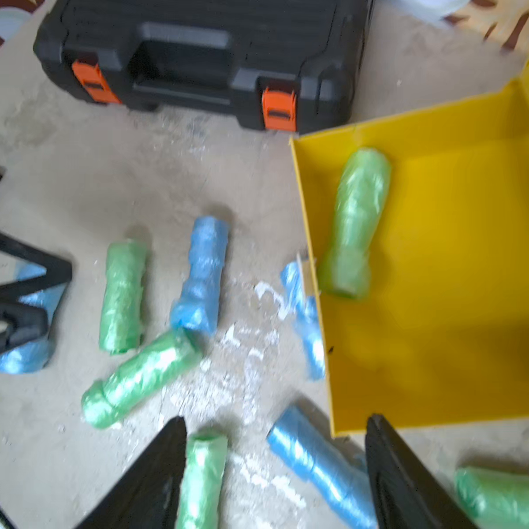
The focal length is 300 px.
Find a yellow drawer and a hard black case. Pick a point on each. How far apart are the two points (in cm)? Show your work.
Yellow drawer: pixel (472, 320), depth ≈ 22.4 cm
Hard black case: pixel (201, 46), depth ≈ 32.0 cm
Gap in the image plane ≈ 34.4 cm
Depth gap = 32.0 - 22.4 = 9.6 cm
Distance = √(gap in the image plane² + depth gap²) = √(34.4² + 9.6²) = 35.7 cm
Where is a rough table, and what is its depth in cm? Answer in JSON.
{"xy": [128, 159], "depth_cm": 37.5}
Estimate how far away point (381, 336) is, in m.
0.232
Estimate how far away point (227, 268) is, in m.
0.329
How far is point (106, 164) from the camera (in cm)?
37.6
